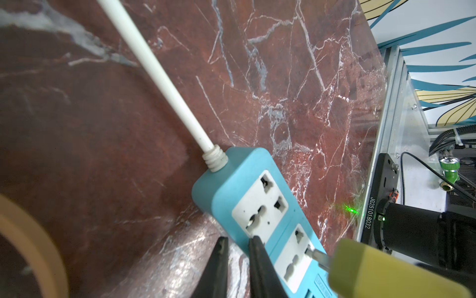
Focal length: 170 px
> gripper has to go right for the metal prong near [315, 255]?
Yep.
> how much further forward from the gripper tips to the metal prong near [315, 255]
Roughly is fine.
Around 0.01 metres to go.
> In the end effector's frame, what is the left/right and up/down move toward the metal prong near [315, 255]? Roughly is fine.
It's 0.06 metres to the right and 0.03 metres down in the gripper's frame.
